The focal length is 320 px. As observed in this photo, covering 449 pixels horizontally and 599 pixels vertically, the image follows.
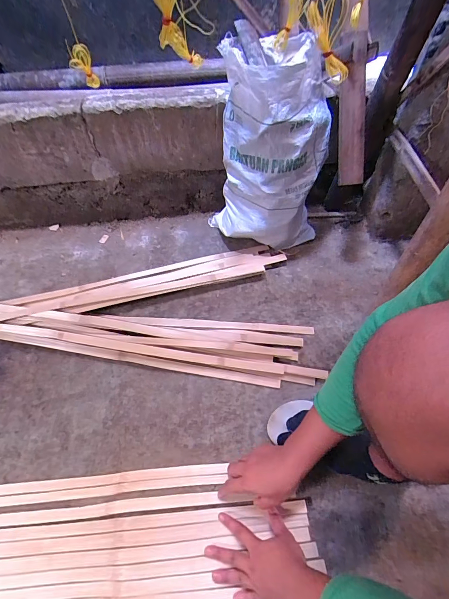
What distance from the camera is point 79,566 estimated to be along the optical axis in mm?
547

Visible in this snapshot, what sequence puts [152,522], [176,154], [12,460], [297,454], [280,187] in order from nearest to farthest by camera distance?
[297,454], [152,522], [12,460], [280,187], [176,154]

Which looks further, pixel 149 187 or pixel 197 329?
pixel 149 187

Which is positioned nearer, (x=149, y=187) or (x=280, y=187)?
(x=280, y=187)

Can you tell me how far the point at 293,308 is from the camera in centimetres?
84.5

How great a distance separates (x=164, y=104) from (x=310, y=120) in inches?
14.30

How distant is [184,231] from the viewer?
40.10 inches

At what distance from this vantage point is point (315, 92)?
75.1 cm

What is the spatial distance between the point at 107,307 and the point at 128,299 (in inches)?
2.38

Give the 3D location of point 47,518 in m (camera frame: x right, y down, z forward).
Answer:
(-0.328, 0.406, 0.588)

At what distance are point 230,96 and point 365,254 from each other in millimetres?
570

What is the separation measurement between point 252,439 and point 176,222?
2.309ft

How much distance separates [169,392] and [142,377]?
0.250 feet

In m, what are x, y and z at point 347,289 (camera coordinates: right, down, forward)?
(0.336, -0.028, 0.871)

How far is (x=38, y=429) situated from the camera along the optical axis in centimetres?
68.3

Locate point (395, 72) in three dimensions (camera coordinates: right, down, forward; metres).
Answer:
(0.392, -0.521, 0.730)

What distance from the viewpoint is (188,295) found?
0.879 metres

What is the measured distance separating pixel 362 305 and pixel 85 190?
2.791ft

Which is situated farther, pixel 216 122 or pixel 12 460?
pixel 216 122

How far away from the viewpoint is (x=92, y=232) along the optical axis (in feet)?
3.326

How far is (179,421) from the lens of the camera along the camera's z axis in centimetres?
68.6

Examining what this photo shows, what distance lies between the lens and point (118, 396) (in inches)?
28.48

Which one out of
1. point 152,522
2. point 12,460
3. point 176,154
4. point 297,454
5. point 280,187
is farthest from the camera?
point 176,154
